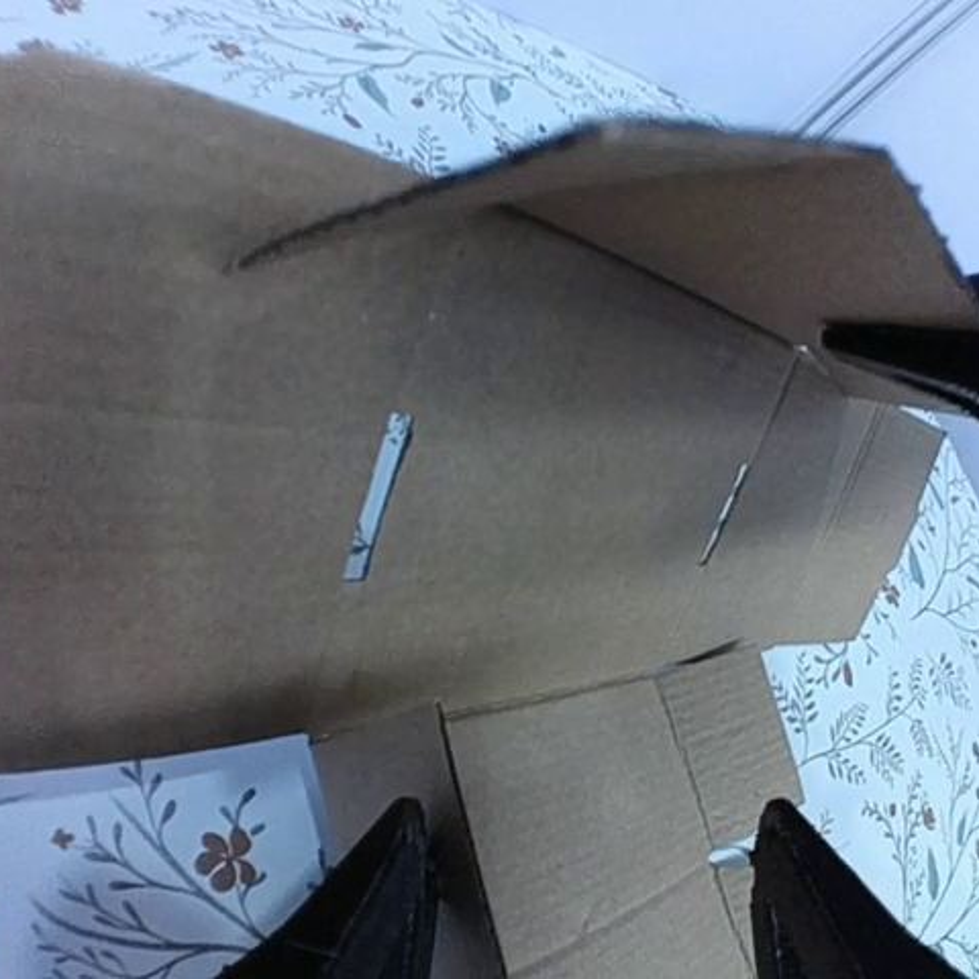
<question>Camera-relative depth: does the box near (333,443) move closer or farther to get to the floral cloth near (939,749)?</question>
<answer>farther</answer>
<question>Relative to the box near (333,443), is the floral cloth near (939,749) on the left or the right in the image?</question>
<answer>right</answer>
<question>Gripper should back off from the box near (333,443). Down or up in the image?</question>
<answer>down</answer>
<question>Relative to the photo, should the box near (333,443) be pushed down or up so it arrives at the floral cloth near (939,749)?</question>
<answer>down</answer>
